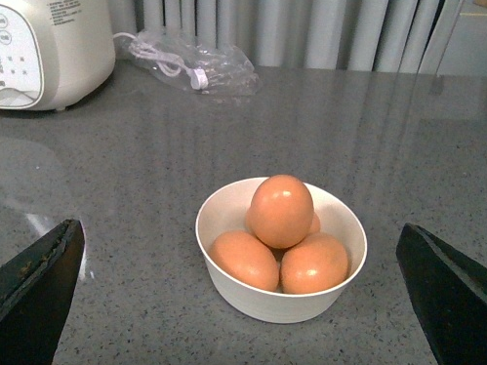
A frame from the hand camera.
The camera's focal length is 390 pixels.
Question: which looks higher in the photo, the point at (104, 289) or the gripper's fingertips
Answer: the gripper's fingertips

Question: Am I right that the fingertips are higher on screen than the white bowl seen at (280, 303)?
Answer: yes

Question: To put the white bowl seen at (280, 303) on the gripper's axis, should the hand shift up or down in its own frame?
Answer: down

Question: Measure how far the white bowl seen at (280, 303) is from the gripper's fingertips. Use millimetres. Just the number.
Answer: 159

